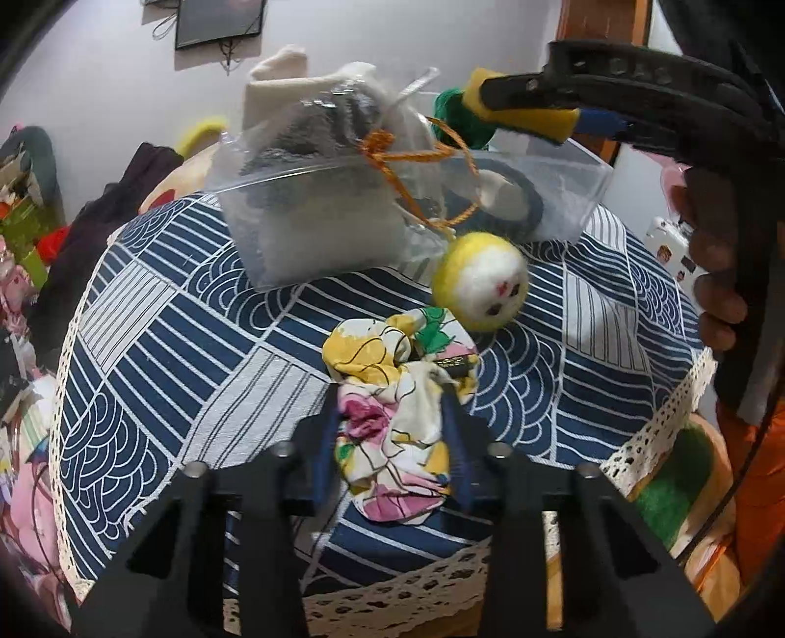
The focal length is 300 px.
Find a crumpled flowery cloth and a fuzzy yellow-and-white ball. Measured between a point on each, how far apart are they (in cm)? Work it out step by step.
Crumpled flowery cloth: pixel (398, 388), depth ≈ 10.6 cm
Fuzzy yellow-and-white ball: pixel (481, 280), depth ≈ 12.5 cm
Offset in the image plane ≈ 5.5 cm
Depth offset = 12.5 - 10.6 = 1.9 cm
Straight-line distance = sqrt(offset in the image plane^2 + depth offset^2) = sqrt(5.5^2 + 1.9^2) = 5.8 cm
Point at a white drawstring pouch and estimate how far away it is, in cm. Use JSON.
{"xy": [316, 101], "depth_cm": 8.9}
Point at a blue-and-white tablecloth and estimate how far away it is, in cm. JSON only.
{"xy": [162, 343], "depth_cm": 12.9}
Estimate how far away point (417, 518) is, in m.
0.090
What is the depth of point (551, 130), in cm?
13.4
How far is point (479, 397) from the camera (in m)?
0.131
